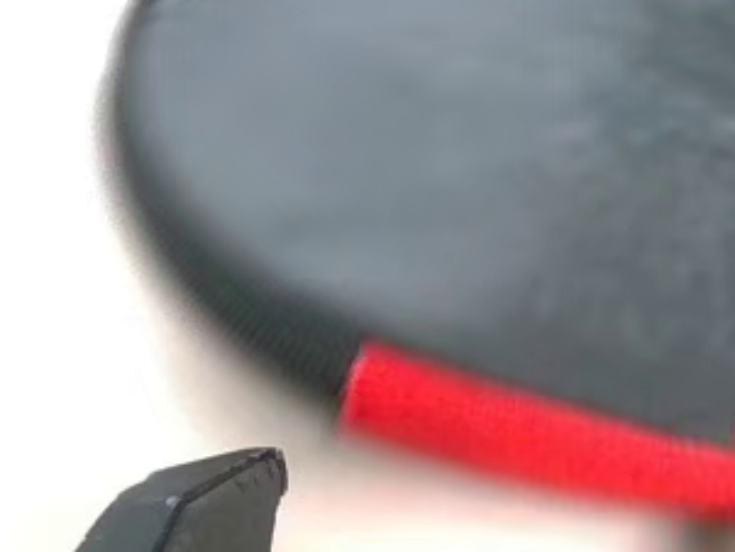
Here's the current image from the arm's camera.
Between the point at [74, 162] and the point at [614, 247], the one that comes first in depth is the point at [614, 247].
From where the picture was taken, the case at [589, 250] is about 14.8 centimeters away.
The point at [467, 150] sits 16.7 centimeters from the camera.
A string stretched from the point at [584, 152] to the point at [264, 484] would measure 9.3 centimeters.
